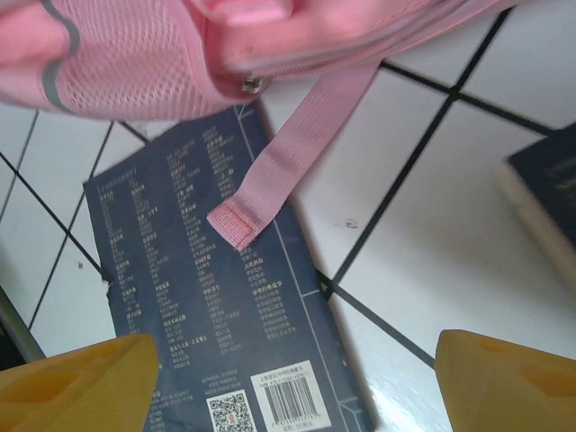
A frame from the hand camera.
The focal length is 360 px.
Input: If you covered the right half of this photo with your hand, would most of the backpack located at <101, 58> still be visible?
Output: yes
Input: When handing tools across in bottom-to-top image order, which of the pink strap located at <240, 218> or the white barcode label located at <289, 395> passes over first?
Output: the white barcode label
